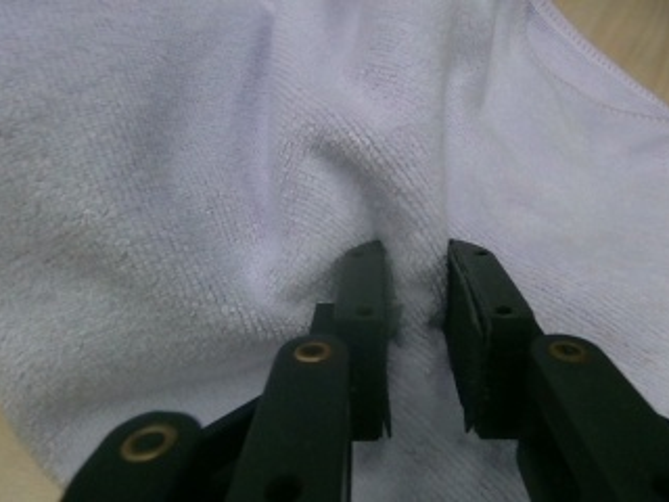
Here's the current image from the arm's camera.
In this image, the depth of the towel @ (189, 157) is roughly 13.5 cm.
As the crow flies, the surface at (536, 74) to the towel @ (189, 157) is 14.9 cm.
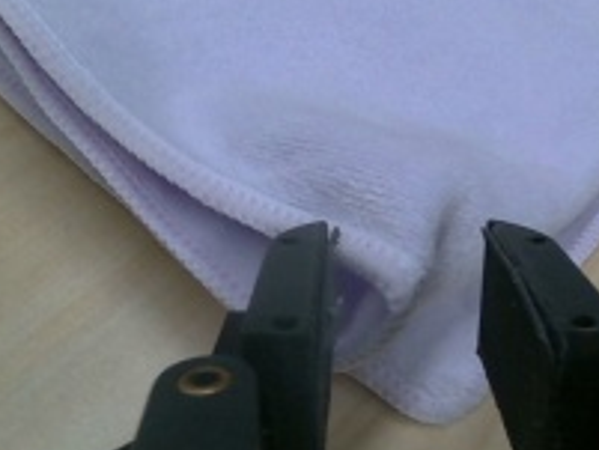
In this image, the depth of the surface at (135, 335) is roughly 14.7 cm.
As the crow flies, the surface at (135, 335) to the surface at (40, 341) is 2.0 cm.
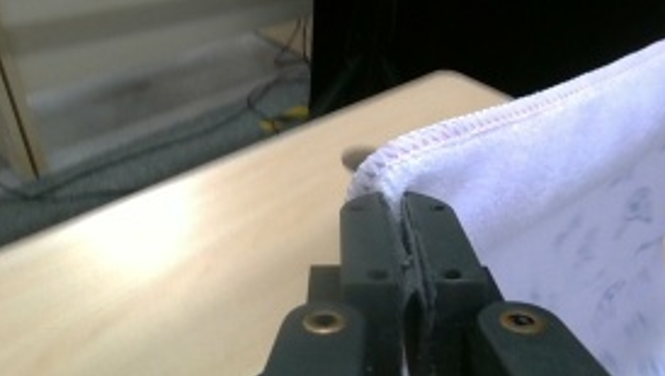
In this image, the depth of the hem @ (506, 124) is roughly 13.4 cm.
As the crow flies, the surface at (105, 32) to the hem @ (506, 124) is 158.1 cm.
